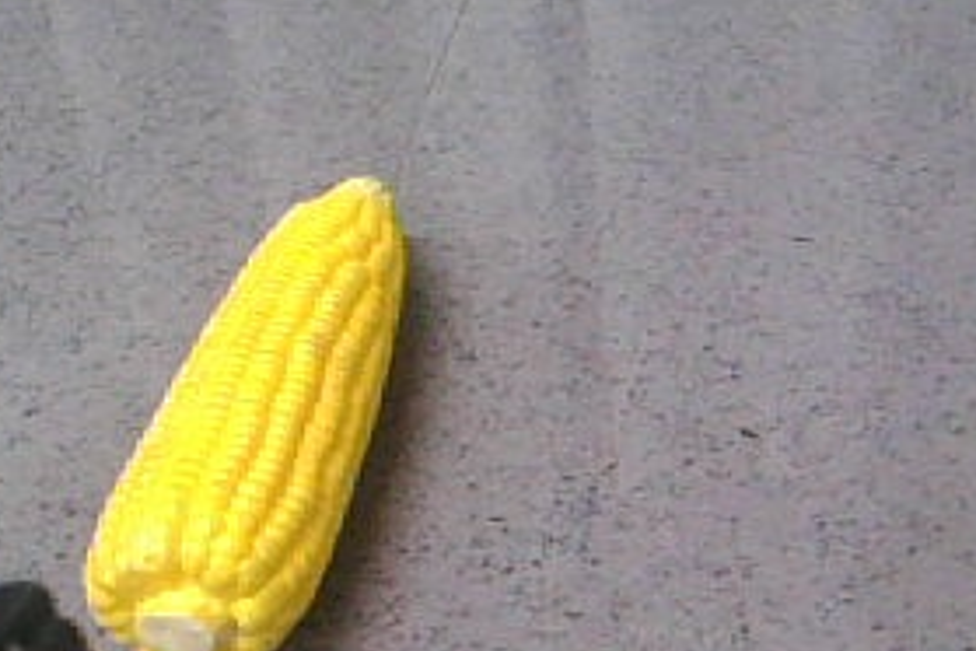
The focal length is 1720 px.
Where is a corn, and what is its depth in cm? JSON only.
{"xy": [218, 526], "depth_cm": 36.9}
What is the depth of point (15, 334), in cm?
50.7
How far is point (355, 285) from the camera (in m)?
0.451
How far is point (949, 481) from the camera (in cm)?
43.6
